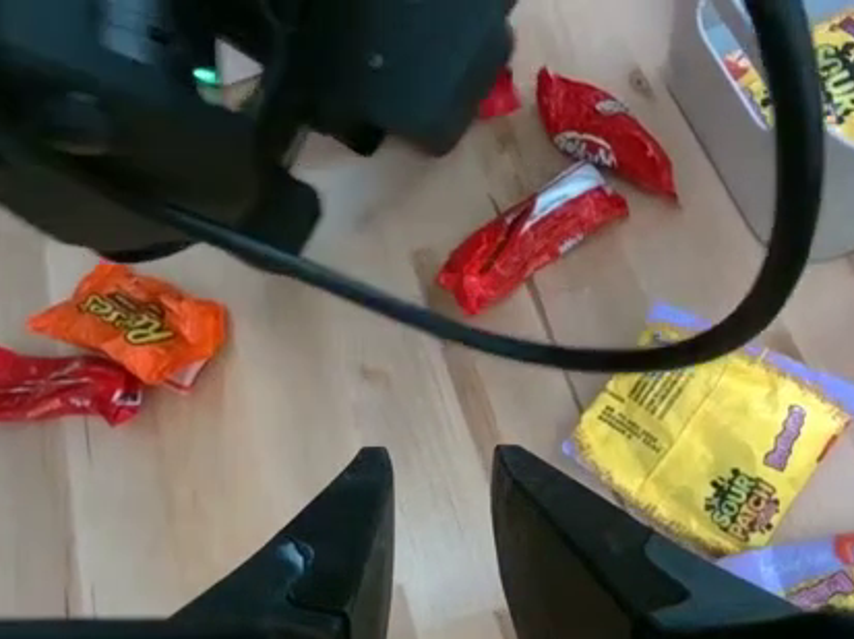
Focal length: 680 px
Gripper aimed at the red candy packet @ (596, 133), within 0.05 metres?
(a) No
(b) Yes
a
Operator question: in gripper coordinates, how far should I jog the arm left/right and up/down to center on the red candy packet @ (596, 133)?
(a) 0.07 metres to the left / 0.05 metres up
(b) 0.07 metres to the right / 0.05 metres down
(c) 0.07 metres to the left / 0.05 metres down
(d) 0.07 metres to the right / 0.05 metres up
d
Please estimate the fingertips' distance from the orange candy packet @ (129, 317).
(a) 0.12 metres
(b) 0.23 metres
b
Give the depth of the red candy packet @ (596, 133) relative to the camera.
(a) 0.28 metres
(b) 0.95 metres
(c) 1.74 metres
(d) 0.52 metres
a
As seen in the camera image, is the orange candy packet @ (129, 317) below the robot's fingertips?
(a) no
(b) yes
a
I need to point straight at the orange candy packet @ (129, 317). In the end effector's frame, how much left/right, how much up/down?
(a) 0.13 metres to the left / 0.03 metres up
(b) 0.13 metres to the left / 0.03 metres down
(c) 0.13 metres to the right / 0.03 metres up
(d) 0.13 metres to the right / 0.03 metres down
b
